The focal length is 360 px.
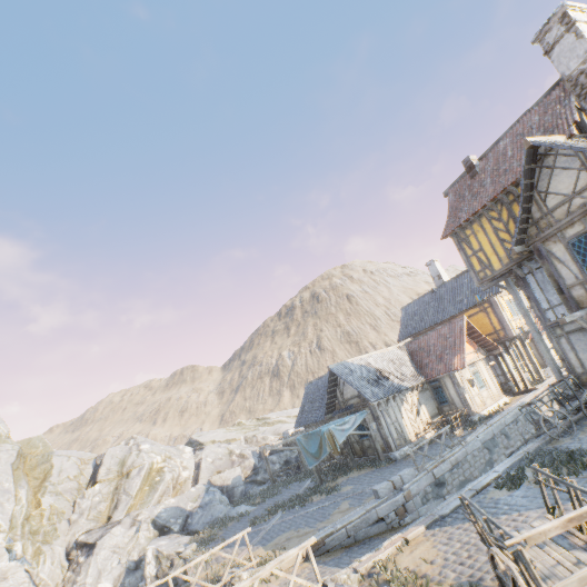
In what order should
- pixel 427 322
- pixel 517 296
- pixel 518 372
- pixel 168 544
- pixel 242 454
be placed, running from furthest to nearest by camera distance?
pixel 242 454 → pixel 427 322 → pixel 518 372 → pixel 168 544 → pixel 517 296

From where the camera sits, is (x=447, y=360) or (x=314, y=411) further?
(x=314, y=411)

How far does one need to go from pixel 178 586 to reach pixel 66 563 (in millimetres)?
10190

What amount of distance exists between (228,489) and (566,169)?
28.2 m

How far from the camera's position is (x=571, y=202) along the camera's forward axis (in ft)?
37.8

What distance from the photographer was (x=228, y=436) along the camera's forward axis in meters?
40.5

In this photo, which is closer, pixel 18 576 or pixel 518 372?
pixel 18 576

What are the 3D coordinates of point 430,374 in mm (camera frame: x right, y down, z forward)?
(9102, 5383, 22528)

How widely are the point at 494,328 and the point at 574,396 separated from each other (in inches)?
450

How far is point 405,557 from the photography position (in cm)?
852

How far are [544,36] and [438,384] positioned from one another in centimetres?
1810

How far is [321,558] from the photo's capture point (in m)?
11.2

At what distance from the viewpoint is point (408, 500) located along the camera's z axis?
43.8ft

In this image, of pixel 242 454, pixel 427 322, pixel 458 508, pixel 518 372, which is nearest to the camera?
pixel 458 508

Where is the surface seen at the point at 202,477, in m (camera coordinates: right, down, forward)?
(-6.97, 14.45, 27.30)

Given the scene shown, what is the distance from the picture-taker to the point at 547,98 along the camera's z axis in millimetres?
14990

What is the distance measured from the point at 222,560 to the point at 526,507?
1180 centimetres

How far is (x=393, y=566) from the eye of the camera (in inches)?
328

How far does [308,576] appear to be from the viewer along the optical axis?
9.94 m

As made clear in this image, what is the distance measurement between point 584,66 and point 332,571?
1954 cm

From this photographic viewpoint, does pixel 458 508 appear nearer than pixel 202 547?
Yes

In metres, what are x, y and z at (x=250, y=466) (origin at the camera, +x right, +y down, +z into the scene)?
(-3.54, 14.76, 29.46)

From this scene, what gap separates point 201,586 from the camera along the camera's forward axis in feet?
40.0
